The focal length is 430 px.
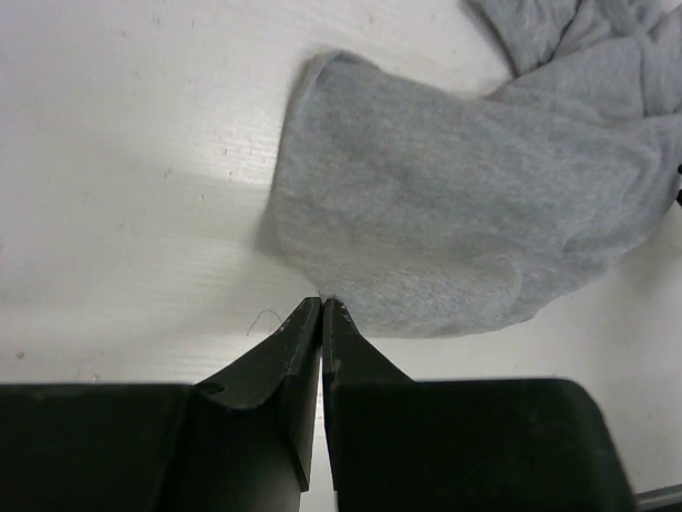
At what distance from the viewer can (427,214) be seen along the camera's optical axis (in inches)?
10.17

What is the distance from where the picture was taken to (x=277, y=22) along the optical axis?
21.9 centimetres

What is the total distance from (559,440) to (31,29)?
229 mm

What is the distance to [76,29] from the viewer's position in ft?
0.595

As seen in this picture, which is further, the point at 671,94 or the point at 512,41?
the point at 671,94

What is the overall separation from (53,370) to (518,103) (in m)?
0.298

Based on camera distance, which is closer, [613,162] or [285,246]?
[285,246]

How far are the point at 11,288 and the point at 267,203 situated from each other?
118mm

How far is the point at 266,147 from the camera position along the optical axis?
8.71 inches

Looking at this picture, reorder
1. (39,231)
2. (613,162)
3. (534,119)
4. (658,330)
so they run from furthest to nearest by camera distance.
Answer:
(658,330) → (613,162) → (534,119) → (39,231)

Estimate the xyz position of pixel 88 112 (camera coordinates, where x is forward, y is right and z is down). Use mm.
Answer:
(185, -110, -62)

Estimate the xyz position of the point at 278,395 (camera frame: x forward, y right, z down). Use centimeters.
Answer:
(6.8, -1.0, 2.2)

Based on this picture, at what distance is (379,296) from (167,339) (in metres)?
0.107

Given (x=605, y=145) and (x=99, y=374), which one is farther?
(x=605, y=145)

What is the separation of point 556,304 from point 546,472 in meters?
0.337

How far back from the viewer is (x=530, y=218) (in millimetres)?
278

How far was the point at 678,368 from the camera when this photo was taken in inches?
16.39

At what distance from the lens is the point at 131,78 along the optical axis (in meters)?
0.192

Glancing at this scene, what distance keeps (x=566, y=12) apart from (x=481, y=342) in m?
0.237

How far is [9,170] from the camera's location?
0.175 metres

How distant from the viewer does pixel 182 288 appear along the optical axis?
20.8 cm

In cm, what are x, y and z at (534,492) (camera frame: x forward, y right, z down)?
(2.9, 1.3, 1.6)

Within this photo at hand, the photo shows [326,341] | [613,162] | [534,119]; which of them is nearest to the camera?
[326,341]
